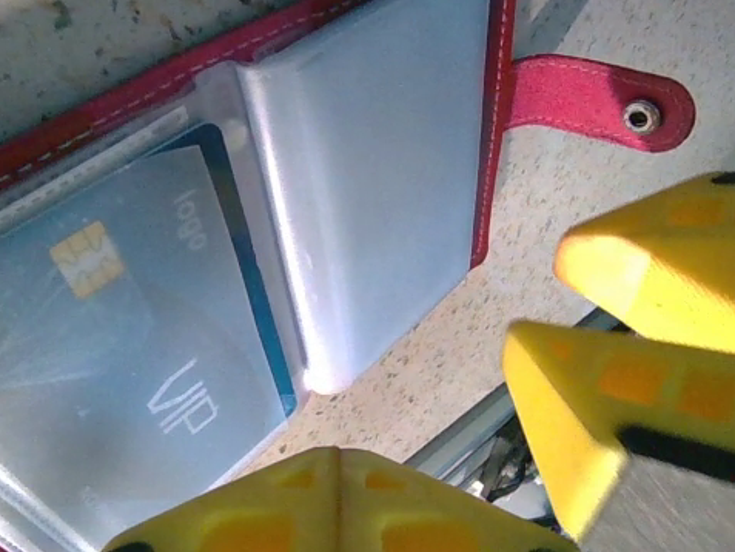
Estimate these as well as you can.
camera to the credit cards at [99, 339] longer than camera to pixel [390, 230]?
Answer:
no
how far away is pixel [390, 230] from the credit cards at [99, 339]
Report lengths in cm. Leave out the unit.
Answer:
7.2
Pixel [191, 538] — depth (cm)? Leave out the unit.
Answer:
6.5
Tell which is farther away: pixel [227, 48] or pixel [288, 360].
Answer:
pixel [288, 360]
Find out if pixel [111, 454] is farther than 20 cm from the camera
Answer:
no
